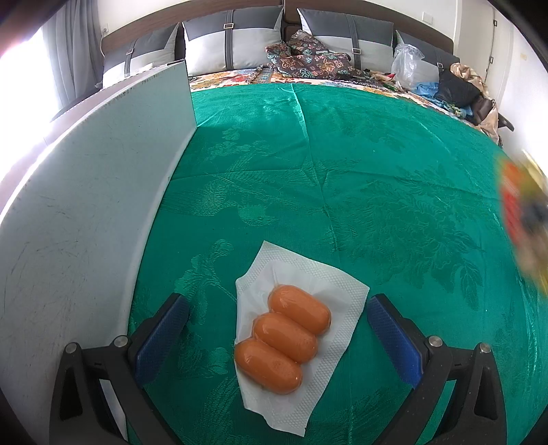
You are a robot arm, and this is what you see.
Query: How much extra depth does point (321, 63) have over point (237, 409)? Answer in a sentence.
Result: From the camera, point (321, 63) is more distant than point (237, 409) by 0.593 m.
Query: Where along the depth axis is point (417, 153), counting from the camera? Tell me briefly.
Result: The distance between the lens and point (417, 153) is 0.218 m.
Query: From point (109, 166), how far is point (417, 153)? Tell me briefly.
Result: The Euclidean distance from point (109, 166) to point (417, 153) measures 0.320 m.
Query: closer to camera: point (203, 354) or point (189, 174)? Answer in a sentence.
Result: Of point (189, 174) and point (203, 354), the one nearer the lens is point (203, 354).
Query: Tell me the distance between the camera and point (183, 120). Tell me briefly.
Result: The depth at point (183, 120) is 0.201 m.
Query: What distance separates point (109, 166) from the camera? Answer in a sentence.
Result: From the viewpoint of this photo, point (109, 166) is 0.092 m away.
